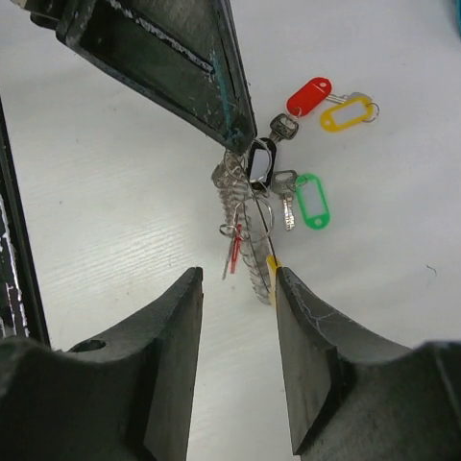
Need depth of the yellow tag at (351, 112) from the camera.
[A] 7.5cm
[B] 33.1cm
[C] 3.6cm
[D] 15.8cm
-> [B]
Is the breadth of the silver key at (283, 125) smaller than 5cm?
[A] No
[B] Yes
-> [B]
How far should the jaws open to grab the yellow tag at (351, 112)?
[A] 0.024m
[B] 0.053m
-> [A]
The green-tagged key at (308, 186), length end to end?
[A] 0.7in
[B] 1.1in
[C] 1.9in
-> [C]
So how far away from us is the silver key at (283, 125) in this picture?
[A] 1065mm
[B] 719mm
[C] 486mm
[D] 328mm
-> [D]
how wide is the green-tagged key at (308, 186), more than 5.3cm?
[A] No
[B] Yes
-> [A]
